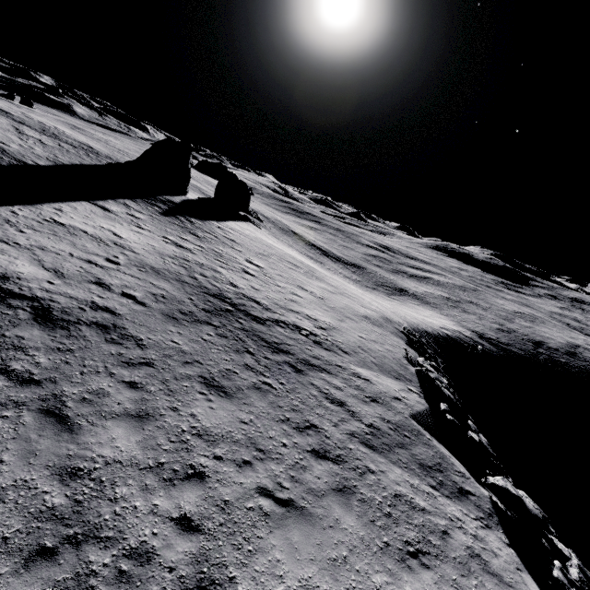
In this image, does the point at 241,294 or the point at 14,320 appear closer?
the point at 14,320

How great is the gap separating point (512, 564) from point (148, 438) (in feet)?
34.8

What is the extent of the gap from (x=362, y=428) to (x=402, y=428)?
212cm

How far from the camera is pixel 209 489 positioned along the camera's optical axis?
6.89 m

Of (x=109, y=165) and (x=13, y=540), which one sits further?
(x=109, y=165)

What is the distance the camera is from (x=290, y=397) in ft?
35.8

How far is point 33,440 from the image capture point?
632 cm

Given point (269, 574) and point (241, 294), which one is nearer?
point (269, 574)

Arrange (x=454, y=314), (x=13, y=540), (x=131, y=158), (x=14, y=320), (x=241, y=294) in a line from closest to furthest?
(x=13, y=540) → (x=14, y=320) → (x=241, y=294) → (x=131, y=158) → (x=454, y=314)

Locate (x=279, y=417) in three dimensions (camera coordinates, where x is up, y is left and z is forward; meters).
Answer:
(-4.06, 0.51, 9.80)

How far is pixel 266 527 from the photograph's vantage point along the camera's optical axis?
21.7ft

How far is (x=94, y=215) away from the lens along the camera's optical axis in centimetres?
1939

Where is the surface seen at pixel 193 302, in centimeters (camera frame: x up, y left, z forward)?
(-38, 493, 1427)

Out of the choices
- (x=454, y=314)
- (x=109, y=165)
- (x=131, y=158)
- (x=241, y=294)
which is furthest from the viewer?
(x=454, y=314)

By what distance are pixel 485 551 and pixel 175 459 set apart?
8902mm

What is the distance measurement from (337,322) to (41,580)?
1708 centimetres

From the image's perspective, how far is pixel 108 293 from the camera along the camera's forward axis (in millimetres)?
12125

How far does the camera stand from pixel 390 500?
334 inches

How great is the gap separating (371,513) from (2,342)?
11068mm

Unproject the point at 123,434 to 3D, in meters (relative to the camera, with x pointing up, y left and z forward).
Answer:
(-3.42, 4.21, 7.23)

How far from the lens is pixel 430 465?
10.7 m

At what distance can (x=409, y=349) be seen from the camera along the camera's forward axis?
74.4 feet

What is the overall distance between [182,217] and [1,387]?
77.7ft
